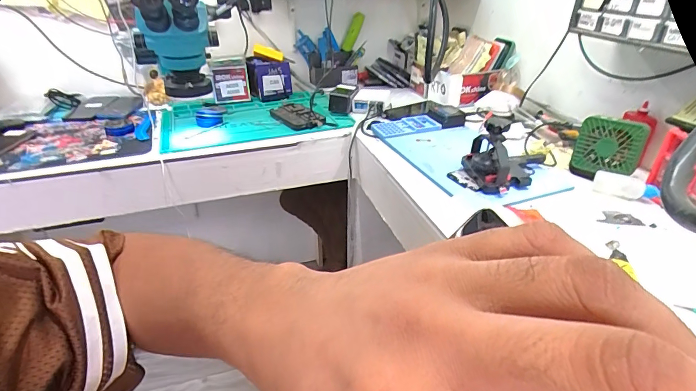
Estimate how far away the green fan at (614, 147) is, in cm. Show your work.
Edges: (573, 147), (645, 147)
Physical size ≈ 12.6 cm
Size in the image = 645 − 573 = 72 px
Focal length ≈ 390 px
Distance = focal length × physical size ÷ size in the image = 390 × 12.6 ÷ 72 = 68.2 cm
